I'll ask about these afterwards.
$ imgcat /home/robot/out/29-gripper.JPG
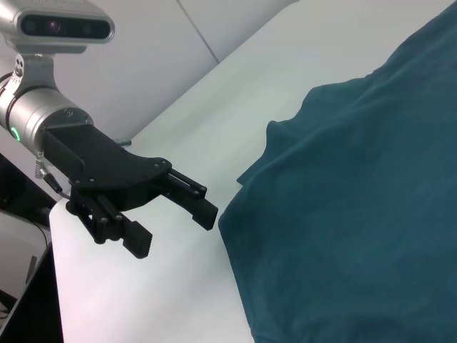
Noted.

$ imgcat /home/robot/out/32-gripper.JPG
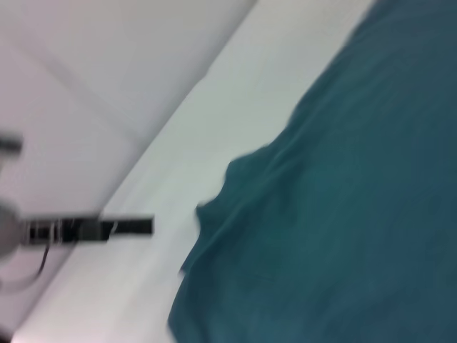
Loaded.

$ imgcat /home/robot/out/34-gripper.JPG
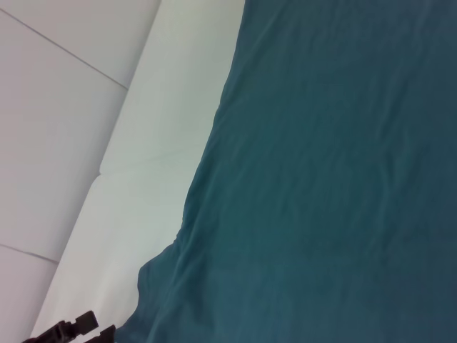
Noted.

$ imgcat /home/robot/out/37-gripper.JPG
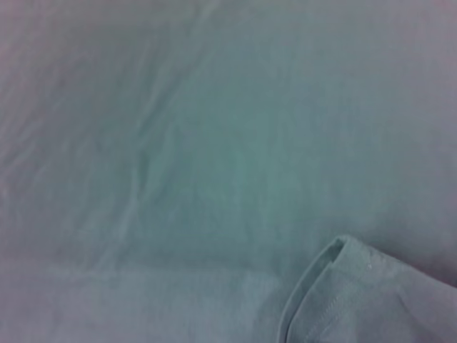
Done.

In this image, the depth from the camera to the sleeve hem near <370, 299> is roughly 24 cm.
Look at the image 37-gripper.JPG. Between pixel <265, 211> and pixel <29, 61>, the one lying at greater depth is pixel <29, 61>.
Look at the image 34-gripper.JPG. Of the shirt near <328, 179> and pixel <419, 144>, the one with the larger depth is the shirt near <328, 179>.
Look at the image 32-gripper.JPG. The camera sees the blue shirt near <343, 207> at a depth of 39 cm.
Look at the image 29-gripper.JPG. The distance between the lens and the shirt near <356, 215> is 37 cm.
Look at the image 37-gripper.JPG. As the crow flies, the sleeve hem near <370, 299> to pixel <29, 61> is 31 cm.
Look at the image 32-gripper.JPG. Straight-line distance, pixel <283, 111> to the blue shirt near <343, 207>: 21 cm.
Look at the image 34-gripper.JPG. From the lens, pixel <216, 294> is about 43 cm away.
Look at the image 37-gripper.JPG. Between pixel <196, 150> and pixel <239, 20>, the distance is 12 cm.
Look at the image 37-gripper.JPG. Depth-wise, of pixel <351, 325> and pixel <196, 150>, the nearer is pixel <351, 325>.
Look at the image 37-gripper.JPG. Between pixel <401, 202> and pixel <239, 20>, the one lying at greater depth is pixel <239, 20>.
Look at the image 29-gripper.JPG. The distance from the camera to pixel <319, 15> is 70 cm.
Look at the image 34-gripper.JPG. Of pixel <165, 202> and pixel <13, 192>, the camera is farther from pixel <13, 192>.
